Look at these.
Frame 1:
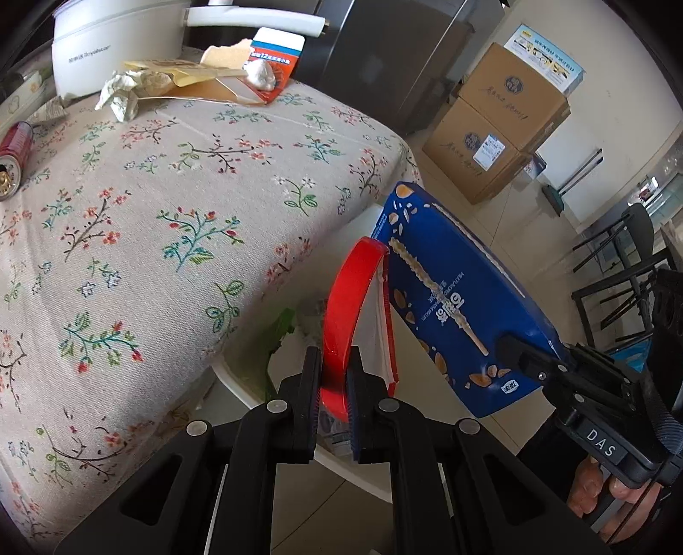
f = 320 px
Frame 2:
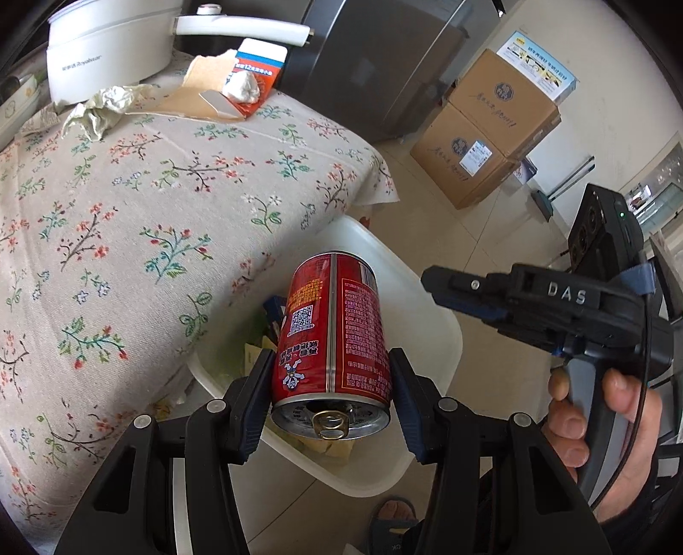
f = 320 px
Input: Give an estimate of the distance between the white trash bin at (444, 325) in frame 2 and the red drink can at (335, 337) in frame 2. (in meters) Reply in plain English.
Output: 0.241 m or so.
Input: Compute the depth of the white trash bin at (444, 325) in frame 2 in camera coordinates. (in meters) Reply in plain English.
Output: It's about 0.291 m away.
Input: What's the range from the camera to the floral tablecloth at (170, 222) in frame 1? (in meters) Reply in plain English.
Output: 0.130 m or so.
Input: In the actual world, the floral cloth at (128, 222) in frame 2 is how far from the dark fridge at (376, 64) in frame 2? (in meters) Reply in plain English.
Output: Roughly 0.599 m.
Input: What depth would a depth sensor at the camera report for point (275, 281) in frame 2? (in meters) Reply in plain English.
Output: Close to 0.305 m.
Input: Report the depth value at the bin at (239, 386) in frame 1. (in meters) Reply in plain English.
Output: About 0.151 m from the camera.
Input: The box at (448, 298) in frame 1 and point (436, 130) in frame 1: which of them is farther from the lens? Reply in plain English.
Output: Farther: point (436, 130) in frame 1
